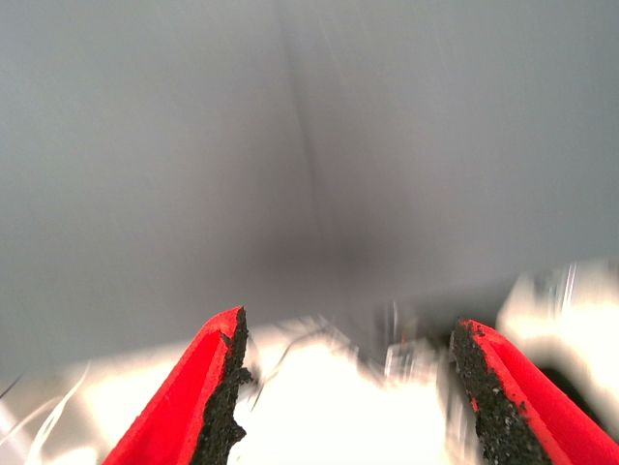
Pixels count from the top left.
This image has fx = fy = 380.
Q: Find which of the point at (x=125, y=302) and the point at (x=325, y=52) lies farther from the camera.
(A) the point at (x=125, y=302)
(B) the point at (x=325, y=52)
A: (A) the point at (x=125, y=302)
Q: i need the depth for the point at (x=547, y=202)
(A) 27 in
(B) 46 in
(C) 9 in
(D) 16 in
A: (C) 9 in
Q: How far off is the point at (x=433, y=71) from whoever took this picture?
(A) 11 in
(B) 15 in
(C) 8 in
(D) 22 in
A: (C) 8 in
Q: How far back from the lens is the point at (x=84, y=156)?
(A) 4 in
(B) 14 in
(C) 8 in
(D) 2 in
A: (C) 8 in
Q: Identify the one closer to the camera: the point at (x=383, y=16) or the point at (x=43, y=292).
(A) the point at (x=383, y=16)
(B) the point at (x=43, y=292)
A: (A) the point at (x=383, y=16)
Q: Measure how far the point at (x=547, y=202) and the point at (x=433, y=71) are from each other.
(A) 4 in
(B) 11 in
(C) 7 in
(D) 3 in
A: (A) 4 in
